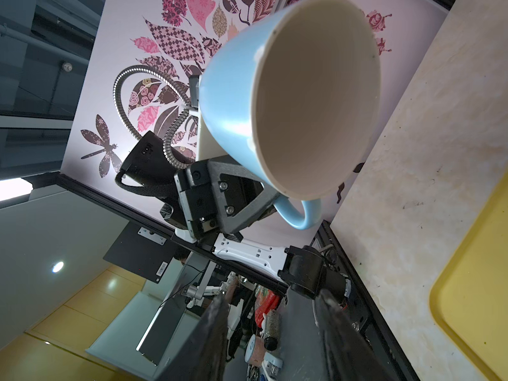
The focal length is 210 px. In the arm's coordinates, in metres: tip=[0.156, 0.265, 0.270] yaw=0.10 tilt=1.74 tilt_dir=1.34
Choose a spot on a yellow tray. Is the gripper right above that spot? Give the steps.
Yellow tray: pixel (507, 292)
Spot straight below the gripper: below the image
Error right in the image ≈ 0.059 m
Error up in the image ≈ 0.126 m
Image right, in the arm's axes = (cos(yaw), sin(yaw)) = (cos(0.10), sin(0.10)) = (0.995, 0.100)
Image up, in the arm's axes = (-sin(yaw), cos(yaw)) = (-0.100, 0.995)
Move = error right × image right + error up × image up = 0.059 × (0.995, 0.100) + 0.126 × (-0.100, 0.995) = (0.046, 0.131) m
Goal = tip + move = (0.156, 0.265) + (0.046, 0.131) = (0.202, 0.396) m
Distance to move = √(0.046² + 0.131²) = 0.139 m
Lined up (within 0.02 m)? 0.139 ≥ 0.02, so no
